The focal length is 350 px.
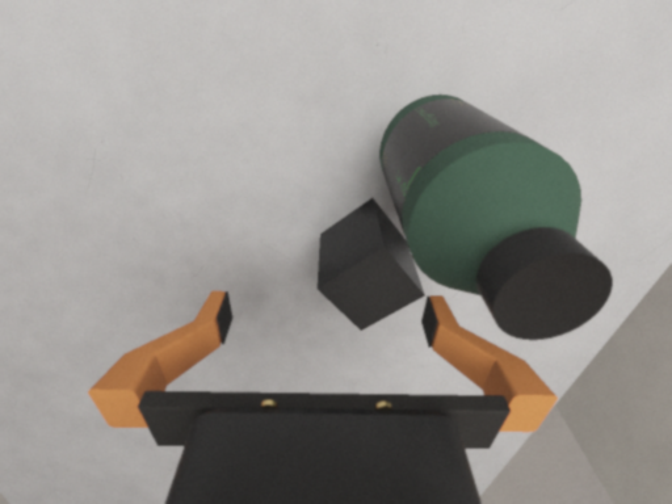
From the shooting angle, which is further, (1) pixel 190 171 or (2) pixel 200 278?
(2) pixel 200 278

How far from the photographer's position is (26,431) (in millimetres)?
355

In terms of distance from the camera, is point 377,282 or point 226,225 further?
point 226,225

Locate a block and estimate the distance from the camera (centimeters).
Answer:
(366,267), 17.4 centimeters

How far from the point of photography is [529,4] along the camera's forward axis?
163mm

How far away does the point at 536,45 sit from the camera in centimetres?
17.2

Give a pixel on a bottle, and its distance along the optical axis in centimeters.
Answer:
[492, 217], 10.1 centimeters

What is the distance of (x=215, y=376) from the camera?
31.0 centimetres

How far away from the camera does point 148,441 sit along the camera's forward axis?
368mm

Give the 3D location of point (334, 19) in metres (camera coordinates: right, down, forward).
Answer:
(-0.001, -0.111, 0.165)

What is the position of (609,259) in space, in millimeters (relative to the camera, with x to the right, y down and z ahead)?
(193, 5, 244)

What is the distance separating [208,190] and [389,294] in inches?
4.97

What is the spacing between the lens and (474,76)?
180 mm

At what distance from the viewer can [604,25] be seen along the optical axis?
168 mm

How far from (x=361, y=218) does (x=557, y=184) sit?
0.113 metres

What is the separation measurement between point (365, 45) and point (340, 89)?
0.078 ft

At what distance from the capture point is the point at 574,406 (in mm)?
669

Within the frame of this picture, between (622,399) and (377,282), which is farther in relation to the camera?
(622,399)

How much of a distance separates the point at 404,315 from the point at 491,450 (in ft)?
0.780
